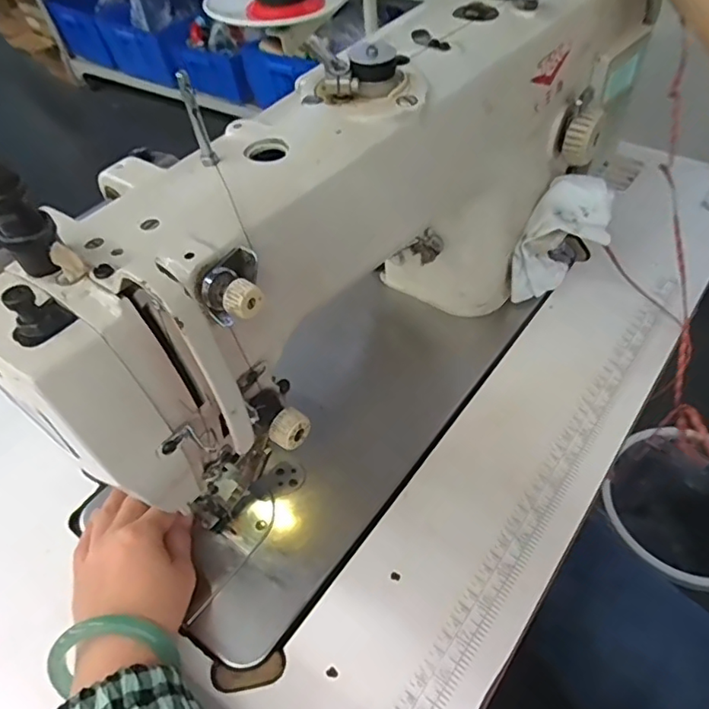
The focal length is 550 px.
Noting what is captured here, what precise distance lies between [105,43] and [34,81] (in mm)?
575

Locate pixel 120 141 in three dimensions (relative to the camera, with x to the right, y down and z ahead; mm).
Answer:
(-977, -887, 2403)

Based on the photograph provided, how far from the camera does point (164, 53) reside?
1957 millimetres

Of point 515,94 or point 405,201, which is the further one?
point 515,94

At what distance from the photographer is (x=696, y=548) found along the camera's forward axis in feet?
3.336

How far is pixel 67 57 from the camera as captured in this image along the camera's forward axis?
2152 mm

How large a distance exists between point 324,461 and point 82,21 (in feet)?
6.803

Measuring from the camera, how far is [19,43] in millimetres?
2122

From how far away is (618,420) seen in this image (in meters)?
0.402

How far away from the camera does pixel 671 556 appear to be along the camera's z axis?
106.1 centimetres

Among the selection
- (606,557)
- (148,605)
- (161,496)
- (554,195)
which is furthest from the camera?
(606,557)

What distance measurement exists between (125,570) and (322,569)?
0.120 metres

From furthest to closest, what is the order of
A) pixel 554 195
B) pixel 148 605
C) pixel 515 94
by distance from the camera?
pixel 554 195 > pixel 515 94 > pixel 148 605

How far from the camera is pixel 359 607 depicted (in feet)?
1.103

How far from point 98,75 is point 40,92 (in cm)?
40.7

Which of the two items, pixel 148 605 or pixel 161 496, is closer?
pixel 161 496

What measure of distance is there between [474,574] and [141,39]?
2.064 metres

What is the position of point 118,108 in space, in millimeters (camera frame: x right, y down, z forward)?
(-894, -929, 2186)

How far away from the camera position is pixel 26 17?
2.128m

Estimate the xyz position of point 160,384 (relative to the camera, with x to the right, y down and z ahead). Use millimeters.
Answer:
(-79, 13, 228)

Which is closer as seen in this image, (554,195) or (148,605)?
(148,605)

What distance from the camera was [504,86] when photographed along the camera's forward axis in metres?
0.342

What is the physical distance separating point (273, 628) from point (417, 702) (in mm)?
97
